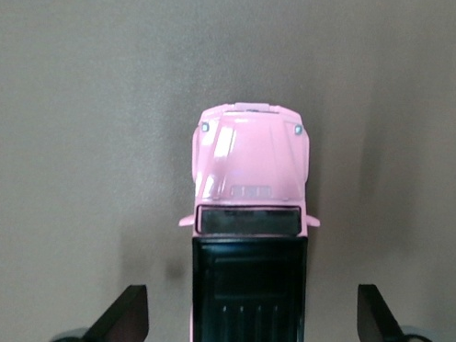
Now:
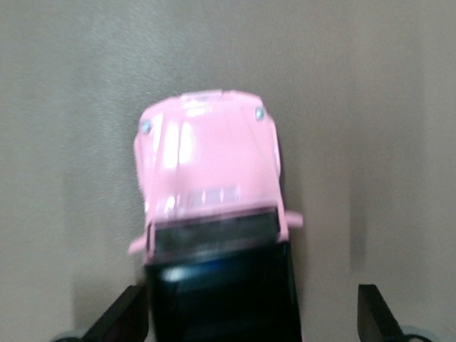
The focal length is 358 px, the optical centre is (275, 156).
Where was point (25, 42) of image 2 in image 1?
out of view
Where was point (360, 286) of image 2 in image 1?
on the gripper
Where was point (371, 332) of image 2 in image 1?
on the gripper
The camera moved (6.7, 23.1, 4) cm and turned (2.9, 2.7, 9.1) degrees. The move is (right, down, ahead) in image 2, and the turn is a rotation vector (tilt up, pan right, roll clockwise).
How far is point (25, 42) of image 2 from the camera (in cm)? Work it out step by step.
Match in image 1: out of view, so can't triangulate
Estimated depth: about 13.9 cm
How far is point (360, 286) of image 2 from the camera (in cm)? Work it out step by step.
Match in image 1: it moves with the camera, so can't triangulate
Estimated depth: about 14.6 cm
